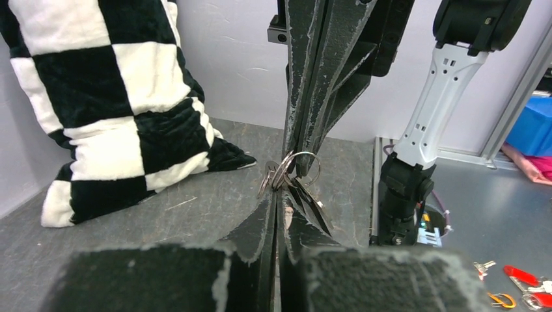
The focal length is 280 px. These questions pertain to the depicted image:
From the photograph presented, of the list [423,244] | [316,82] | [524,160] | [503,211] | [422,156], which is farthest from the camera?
[524,160]

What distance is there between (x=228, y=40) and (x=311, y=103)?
76.3 centimetres

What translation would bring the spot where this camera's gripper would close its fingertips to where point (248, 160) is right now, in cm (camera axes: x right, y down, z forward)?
(-7.7, -0.9, 56.0)

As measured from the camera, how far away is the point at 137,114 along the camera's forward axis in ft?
1.85

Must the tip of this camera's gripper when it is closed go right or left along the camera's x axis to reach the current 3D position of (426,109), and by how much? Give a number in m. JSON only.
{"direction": "right", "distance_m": 0.233}

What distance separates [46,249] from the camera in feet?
1.63

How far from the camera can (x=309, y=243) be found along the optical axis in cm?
7.9

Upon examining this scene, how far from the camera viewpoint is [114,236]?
1.717 ft

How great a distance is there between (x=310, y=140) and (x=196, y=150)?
1.765 feet

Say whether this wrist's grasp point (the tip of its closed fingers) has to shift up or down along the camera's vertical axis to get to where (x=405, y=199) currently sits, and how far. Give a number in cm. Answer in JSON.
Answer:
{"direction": "down", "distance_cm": 6.2}

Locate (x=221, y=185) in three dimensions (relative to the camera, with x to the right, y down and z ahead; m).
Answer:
(-0.135, 0.066, 0.647)

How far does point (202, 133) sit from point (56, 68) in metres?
0.29

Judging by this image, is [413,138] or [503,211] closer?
[413,138]

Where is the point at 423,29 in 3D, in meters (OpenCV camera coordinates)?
(0.338, -0.302, 0.660)

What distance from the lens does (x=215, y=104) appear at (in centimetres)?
92.4

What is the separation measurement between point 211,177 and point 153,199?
0.14 m

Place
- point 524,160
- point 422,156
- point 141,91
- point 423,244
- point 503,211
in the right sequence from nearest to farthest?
1. point 422,156
2. point 423,244
3. point 141,91
4. point 503,211
5. point 524,160

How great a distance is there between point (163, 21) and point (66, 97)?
252 mm

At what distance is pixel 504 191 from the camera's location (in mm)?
656

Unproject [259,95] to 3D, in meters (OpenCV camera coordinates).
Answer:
(-0.065, -0.190, 0.865)

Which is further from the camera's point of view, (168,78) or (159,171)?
(168,78)

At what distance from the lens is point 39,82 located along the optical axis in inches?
20.76

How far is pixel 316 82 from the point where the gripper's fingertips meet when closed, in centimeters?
6.1

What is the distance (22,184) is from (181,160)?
35.5 cm

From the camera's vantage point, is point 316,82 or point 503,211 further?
point 503,211

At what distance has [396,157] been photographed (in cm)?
49.9

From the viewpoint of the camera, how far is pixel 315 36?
4.58 inches
